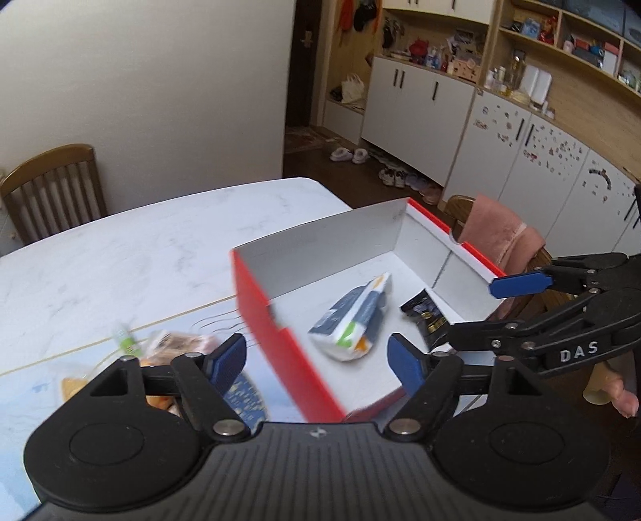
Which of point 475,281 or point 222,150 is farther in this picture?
point 222,150

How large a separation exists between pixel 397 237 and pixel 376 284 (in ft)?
0.559

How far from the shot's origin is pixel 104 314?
0.349 m

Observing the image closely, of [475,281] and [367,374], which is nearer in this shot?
[367,374]

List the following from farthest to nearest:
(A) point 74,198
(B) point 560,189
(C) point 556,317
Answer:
(B) point 560,189 > (A) point 74,198 > (C) point 556,317

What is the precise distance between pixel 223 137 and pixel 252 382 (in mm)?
1159

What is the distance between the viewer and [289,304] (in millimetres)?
404

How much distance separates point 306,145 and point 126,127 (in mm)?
2029

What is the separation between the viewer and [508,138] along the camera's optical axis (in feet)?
4.719

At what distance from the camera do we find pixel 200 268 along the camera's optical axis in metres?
0.437

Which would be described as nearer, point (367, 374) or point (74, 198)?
point (367, 374)

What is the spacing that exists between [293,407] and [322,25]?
10.646 feet

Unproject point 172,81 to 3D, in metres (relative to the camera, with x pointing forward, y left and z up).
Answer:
(0.892, 0.557, 0.713)

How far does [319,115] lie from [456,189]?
176.6 centimetres

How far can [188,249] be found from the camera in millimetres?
464

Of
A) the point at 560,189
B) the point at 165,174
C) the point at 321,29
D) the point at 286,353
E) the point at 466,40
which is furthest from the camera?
the point at 321,29

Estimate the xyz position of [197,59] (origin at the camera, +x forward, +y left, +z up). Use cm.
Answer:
(88.4, 46.3, 80.0)

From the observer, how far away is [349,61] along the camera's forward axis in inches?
95.93

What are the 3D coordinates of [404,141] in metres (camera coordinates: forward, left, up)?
(2.177, -0.689, 1.003)

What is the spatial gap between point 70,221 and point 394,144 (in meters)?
2.295

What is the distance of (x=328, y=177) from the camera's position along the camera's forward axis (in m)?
2.311

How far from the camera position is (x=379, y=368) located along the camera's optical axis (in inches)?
13.66

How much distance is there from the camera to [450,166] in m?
1.900
